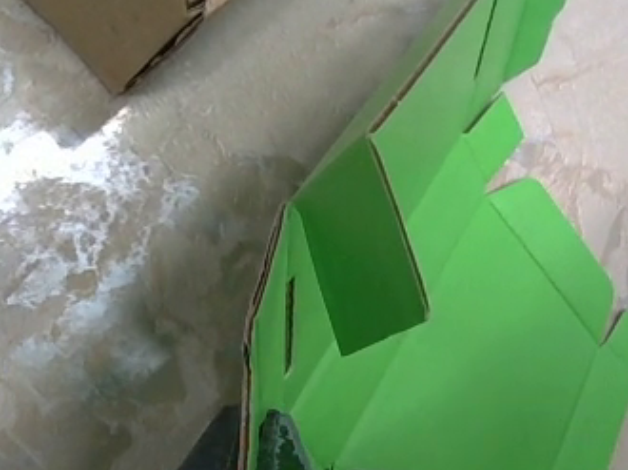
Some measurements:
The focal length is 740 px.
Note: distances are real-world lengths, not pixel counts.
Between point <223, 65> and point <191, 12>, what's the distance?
61 millimeters.

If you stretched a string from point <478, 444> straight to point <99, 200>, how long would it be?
137 millimeters.

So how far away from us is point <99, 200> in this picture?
189 millimeters.

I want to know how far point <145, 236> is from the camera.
194 millimeters.

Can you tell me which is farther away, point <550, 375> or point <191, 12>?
Point <550, 375>.

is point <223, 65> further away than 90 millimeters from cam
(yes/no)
Yes.

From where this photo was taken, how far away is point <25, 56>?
185 millimeters.

